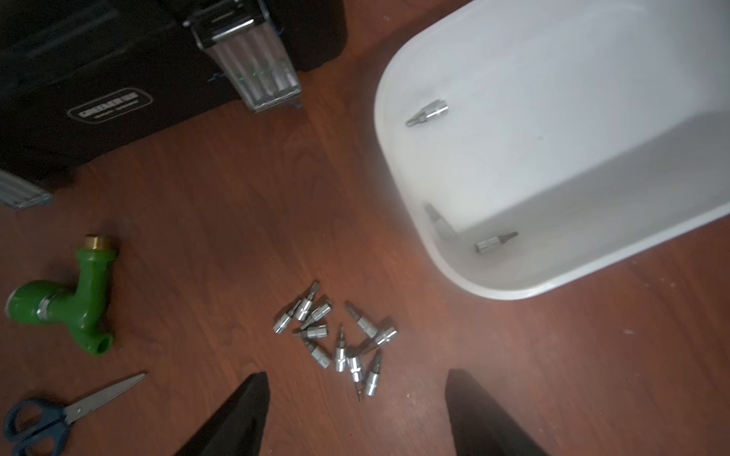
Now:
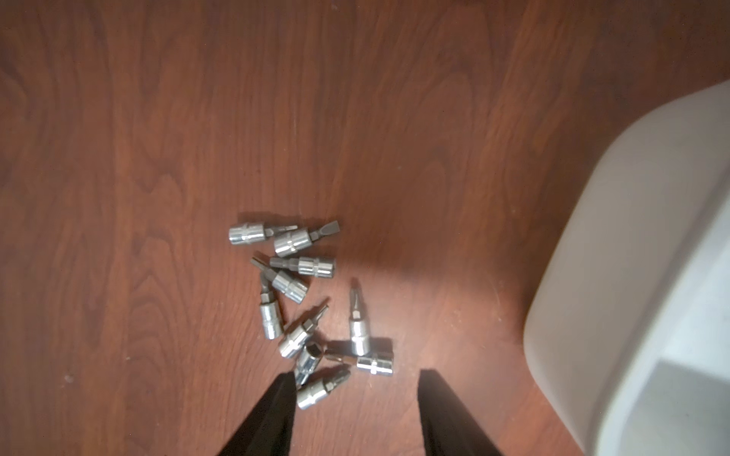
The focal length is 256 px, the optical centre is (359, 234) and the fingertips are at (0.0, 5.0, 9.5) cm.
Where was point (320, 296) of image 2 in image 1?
[336, 324]
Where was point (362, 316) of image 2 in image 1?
[360, 315]
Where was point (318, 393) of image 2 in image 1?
[374, 379]
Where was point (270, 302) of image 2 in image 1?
[314, 347]
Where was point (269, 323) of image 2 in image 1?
[320, 359]
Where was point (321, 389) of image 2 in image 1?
[373, 375]
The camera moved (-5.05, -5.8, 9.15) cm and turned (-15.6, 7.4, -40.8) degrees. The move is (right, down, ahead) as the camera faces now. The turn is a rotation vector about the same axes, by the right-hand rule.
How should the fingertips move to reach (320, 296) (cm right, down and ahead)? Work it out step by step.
Match in image 1: (336, 324)
Lens distortion: small
Without the rotation = (336, 324) rotated by (15.6, -7.4, 40.8) degrees = (277, 211)
Disparity in y = 211 - 296 = -85 px
Pixels from centre = 211 - 234 = -23 px
Depth = (focal length * move down - pixels from centre * move ahead) / disparity = (256 * (-5.8) - (-23) * 9.15) / (-85) = (-1484.8 - (-210.45)) / (-85) = -1274.35 / (-85) = 15.0 cm
Right of the camera ≈ -2.3 cm
Down from the camera ≈ 3.4 cm
From the fingertips = (right, down, depth) - fingertips = (-2.3, 3.4, 15.0) - (0.0, 5.0, 9.5) = (-2.3, -1.6, 5.5) cm
If I closed now, would that point be between the fingertips? no
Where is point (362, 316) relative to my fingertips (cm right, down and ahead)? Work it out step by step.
Match in image 1: (360, 315)
Lens distortion: small
Without the rotation = (360, 315) rotated by (15.6, -7.4, 40.8) degrees = (301, 219)
Disparity in y = 219 - 316 = -97 px
Pixels from centre = 219 - 234 = -15 px
Depth = (focal length * move down - pixels from centre * move ahead) / disparity = (256 * (-5.8) - (-15) * 9.15) / (-97) = (-1484.8 - (-137.25)) / (-97) = -1347.55 / (-97) = 13.9 cm
Right of the camera ≈ 0.1 cm
Down from the camera ≈ 4.1 cm
From the fingertips = (right, down, depth) - fingertips = (0.1, 4.1, 13.9) - (0.0, 5.0, 9.5) = (0.1, -0.9, 4.4) cm
If I closed now, would that point be between the fingertips? no
